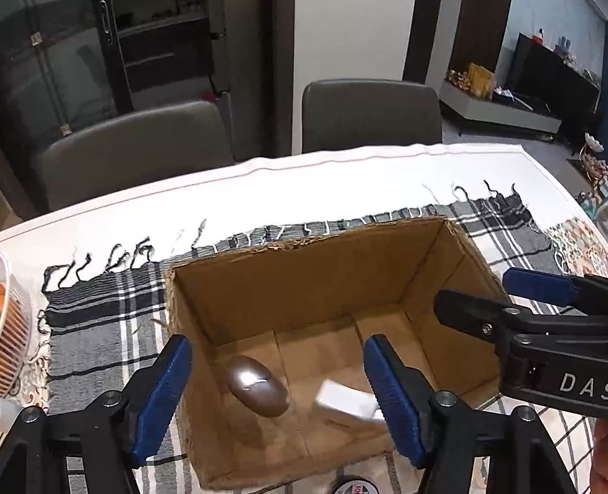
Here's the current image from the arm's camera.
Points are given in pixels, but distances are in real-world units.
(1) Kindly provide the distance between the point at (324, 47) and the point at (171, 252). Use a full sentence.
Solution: The distance from the point at (324, 47) to the point at (171, 252) is 46.4 inches.
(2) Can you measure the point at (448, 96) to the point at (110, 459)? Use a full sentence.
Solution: The segment joining the point at (448, 96) and the point at (110, 459) has a length of 115.0 inches.
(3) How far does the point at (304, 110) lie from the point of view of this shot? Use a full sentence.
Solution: The distance between the lens and the point at (304, 110) is 22.0 inches.
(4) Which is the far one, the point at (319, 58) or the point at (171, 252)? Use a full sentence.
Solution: Between the point at (319, 58) and the point at (171, 252), the more distant from the lens is the point at (319, 58).
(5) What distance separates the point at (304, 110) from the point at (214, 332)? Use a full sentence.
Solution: Taking depth into account, the point at (304, 110) and the point at (214, 332) are 18.4 inches apart.
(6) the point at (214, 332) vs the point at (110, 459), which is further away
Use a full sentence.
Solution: Measured from the camera, the farther of the point at (214, 332) and the point at (110, 459) is the point at (214, 332).
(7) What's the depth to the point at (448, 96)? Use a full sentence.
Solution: The depth at the point at (448, 96) is 88.0 inches.
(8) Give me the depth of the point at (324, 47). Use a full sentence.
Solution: The camera sees the point at (324, 47) at a depth of 43.8 inches.
